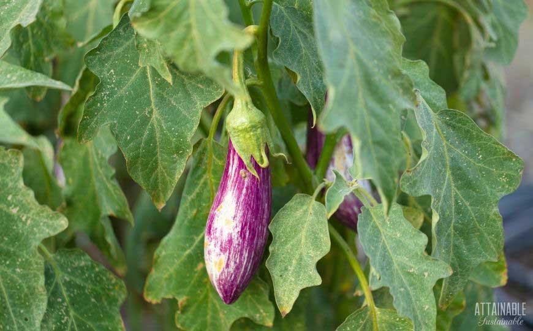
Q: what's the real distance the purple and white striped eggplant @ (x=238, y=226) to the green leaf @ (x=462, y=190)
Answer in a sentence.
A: It's about 18.7 cm.
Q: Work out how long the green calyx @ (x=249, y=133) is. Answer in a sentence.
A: It measures roughly 6.2 cm.
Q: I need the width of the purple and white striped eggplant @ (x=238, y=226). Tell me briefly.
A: Around 4.8 cm, I'd say.
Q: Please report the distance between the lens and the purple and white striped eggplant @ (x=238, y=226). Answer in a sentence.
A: That's 75.8 cm.
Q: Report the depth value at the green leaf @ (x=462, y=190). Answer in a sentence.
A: The depth is 79.4 cm.
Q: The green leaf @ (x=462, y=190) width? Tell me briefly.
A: Maybe 9.5 cm.
